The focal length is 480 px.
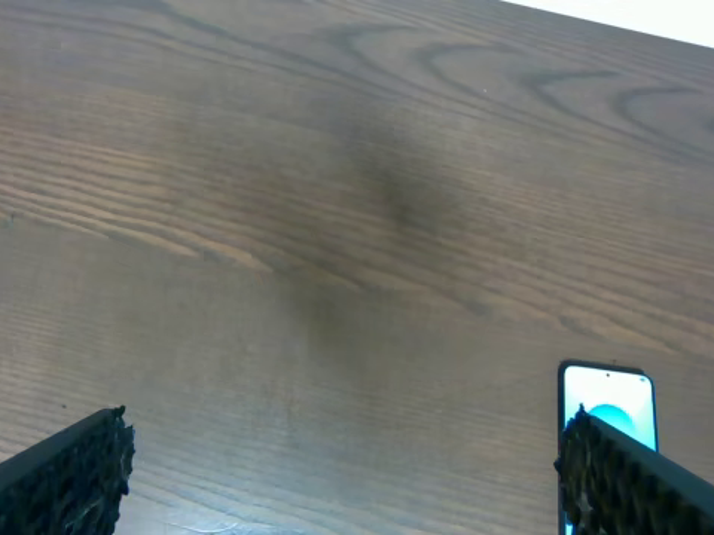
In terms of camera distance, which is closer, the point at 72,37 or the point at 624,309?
the point at 624,309

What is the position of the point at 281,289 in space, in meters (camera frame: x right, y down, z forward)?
(-0.060, 0.017, 0.387)

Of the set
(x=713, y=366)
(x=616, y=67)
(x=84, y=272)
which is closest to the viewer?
(x=84, y=272)

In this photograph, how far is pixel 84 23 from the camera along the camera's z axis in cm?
45.2

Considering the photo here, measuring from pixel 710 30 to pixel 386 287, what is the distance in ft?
1.499

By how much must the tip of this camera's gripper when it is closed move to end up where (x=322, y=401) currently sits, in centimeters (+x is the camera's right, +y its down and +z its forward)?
(-2.4, 6.7, 26.7)

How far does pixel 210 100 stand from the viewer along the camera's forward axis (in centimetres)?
43.8

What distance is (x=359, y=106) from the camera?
0.453 metres

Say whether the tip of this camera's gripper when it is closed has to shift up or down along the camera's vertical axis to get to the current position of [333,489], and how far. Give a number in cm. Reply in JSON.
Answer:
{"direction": "down", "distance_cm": 12.5}

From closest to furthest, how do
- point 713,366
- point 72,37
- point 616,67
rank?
point 713,366 < point 72,37 < point 616,67

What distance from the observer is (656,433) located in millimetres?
379

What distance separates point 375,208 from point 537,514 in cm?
26.8

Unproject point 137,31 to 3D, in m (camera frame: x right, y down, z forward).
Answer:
(-0.210, -0.225, 0.455)

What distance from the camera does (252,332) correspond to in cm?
37.3

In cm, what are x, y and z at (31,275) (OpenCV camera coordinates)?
(-25.3, 0.6, 36.9)

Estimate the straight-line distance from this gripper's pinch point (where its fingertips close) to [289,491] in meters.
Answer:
0.278

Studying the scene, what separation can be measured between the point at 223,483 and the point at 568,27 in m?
0.548

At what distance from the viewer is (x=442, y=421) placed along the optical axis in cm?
36.7

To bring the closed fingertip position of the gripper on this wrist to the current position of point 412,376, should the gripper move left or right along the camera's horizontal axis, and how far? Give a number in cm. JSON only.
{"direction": "right", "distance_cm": 4.5}

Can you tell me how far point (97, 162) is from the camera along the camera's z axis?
40.6 centimetres

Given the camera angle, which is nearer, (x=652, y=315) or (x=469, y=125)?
(x=652, y=315)

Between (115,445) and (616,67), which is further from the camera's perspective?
(616,67)

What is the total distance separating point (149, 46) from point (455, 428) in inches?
17.16

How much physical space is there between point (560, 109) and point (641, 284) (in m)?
0.186

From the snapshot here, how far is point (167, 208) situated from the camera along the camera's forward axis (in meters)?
0.399

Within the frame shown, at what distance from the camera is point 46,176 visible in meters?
0.397

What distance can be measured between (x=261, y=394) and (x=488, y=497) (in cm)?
18.3
